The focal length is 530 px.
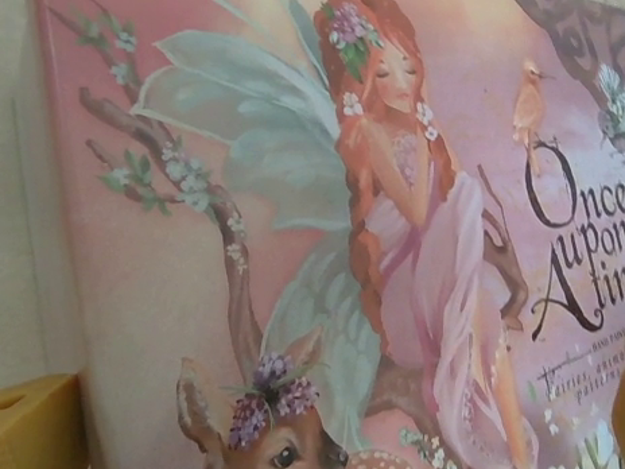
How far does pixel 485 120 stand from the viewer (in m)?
0.141

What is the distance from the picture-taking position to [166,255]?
0.302 feet

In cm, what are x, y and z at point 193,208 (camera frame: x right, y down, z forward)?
(-2.1, -0.5, 9.5)

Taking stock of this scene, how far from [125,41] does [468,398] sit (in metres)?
0.104

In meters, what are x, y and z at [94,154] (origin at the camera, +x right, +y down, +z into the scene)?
(-0.036, -0.013, 0.088)

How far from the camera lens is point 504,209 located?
140 millimetres

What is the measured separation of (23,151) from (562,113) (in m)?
0.166

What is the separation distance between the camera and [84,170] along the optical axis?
87 mm

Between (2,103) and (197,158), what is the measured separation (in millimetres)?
100

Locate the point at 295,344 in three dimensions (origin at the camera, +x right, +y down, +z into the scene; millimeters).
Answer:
(-3, 21, 102)

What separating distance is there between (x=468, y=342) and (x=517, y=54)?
0.091 metres

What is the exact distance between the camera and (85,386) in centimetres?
9.0

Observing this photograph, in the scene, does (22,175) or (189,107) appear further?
(22,175)

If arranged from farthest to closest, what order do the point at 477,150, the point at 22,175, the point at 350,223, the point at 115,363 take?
the point at 22,175 → the point at 477,150 → the point at 350,223 → the point at 115,363

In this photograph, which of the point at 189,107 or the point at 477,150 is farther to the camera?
the point at 477,150

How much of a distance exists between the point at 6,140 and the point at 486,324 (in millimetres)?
147

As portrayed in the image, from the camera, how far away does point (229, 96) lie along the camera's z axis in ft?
0.333

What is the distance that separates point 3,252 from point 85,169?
8.7cm

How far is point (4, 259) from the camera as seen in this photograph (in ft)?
0.510

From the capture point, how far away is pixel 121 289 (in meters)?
0.088

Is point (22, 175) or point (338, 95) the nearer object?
point (338, 95)

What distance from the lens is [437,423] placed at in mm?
116

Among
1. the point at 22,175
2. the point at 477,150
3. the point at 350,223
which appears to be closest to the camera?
the point at 350,223
